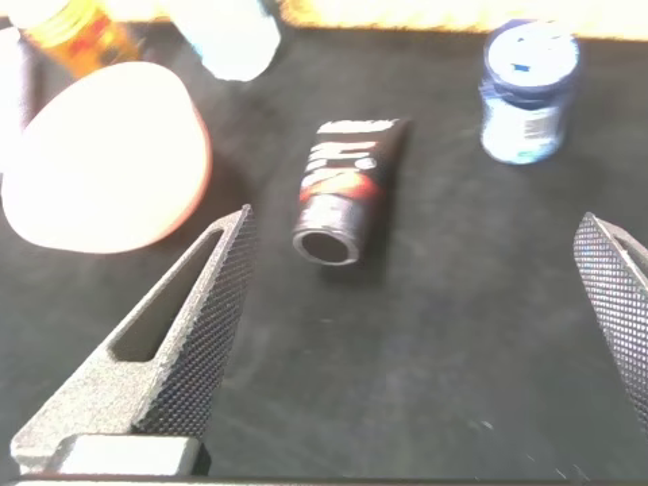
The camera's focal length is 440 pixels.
[request] Quick check: width of the tube? [inches] Reply in plain English.
[reply] The span of the tube from edge to edge is 2.3 inches.
[request] At what distance from the camera does the tube appear? [inches] Reply in plain English.
[reply] Judging by eye, the tube is 12.8 inches from the camera.
